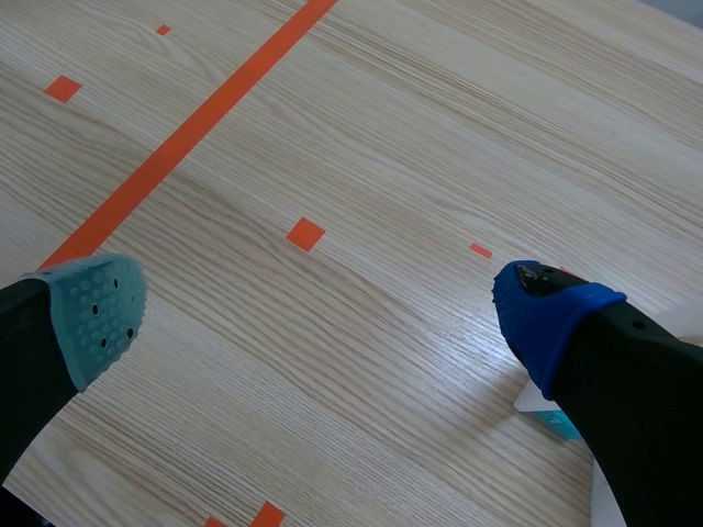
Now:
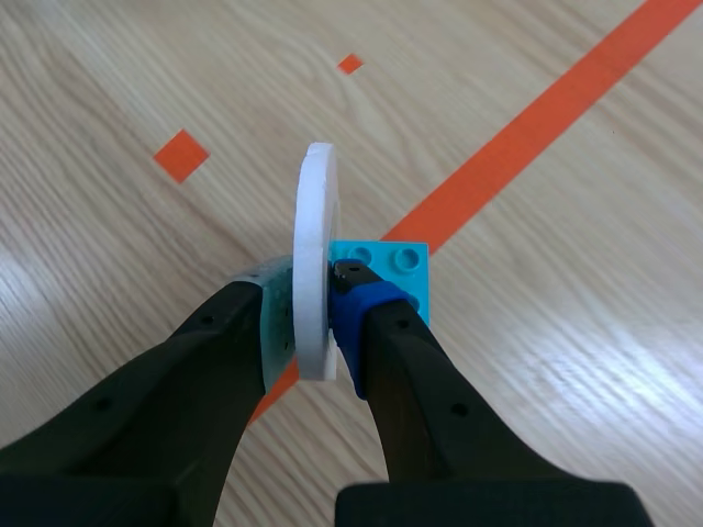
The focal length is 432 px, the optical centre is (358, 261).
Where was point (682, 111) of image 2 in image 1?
[352, 30]
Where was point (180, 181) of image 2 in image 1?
[65, 101]
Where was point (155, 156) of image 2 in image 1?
[45, 91]
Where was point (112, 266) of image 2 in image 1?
[28, 151]
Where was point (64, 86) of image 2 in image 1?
out of view
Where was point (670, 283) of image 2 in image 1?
[356, 107]
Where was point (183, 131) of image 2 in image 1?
[62, 75]
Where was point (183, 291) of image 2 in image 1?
[79, 155]
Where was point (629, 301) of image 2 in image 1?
[336, 118]
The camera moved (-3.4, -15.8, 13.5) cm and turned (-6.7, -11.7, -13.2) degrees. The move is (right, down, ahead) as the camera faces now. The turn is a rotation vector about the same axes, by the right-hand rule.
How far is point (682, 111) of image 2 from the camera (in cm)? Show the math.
Match in image 1: (352, 30)
Lens distortion: small
Corrected for the turn = (352, 30) rotated by (6.7, 11.7, 13.2) degrees = (509, -32)
Shift in x = 509 - 682 = -173 px
Pixels from centre = 509 - 358 = 151 px
Depth = (focal length * move right - pixels from centre * move ahead) / shift = (432 * (-3.4) - 151 * 13.5) / (-173) = (-1468.8 - 2038.5) / (-173) = -3507.3 / (-173) = 20.3 cm
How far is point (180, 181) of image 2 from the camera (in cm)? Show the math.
Match in image 1: (65, 101)
Lens distortion: small
Corrected for the turn = (65, 101) rotated by (6.7, 11.7, 13.2) degrees = (212, 9)
Shift in y = 9 - 181 = -172 px
Pixels from centre = 9 - 261 = -252 px
Depth = (focal length * move down - pixels from centre * move ahead) / shift = (432 * (-15.8) - (-252) * 13.5) / (-172) = (-6825.6 - (-3402)) / (-172) = -3423.6 / (-172) = 19.9 cm
